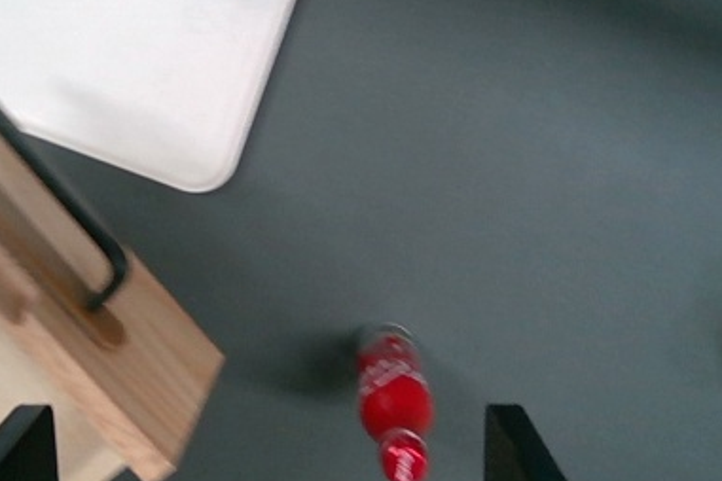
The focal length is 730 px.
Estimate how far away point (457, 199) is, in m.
0.611
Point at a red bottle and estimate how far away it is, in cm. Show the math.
Location: (395, 394)
Endpoints: (359, 405), (433, 405)
Apparent size = 433 - 359 = 74 px
Physical size ≈ 5.2 cm
Distance = focal length * physical size / apparent size = 730 * 5.2 / 74 = 51.3 cm
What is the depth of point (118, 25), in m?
0.598
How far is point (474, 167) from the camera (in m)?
0.607
